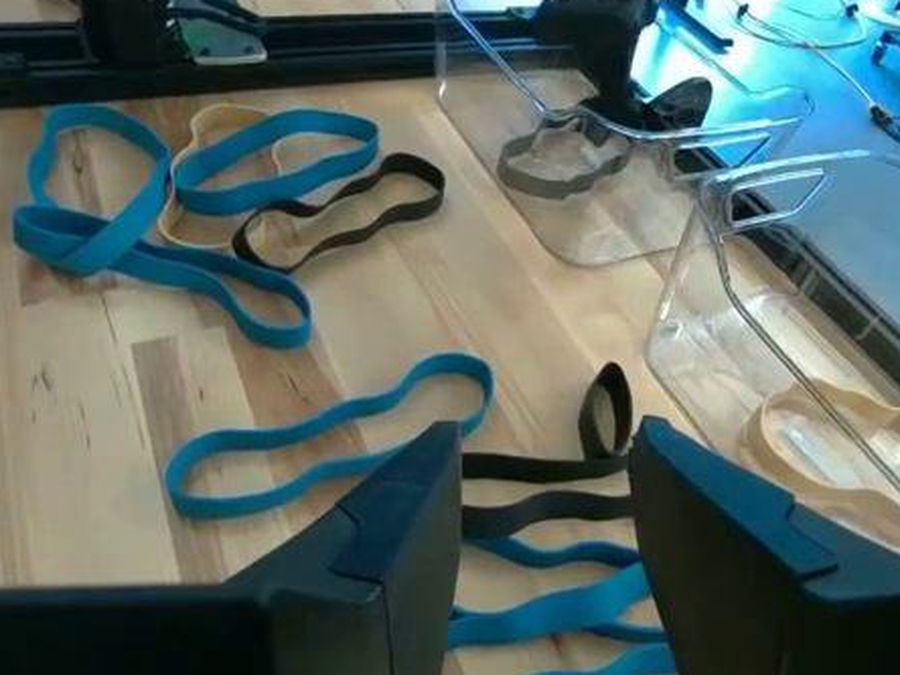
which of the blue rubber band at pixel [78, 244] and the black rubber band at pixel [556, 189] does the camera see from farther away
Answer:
black rubber band
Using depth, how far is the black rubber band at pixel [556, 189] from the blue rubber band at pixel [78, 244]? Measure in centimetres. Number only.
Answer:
28.7
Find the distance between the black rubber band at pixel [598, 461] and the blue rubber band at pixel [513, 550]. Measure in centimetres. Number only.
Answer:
6.2
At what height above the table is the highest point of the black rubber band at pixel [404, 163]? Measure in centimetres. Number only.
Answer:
1.6
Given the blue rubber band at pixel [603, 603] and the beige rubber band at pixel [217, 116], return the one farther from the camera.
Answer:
beige rubber band
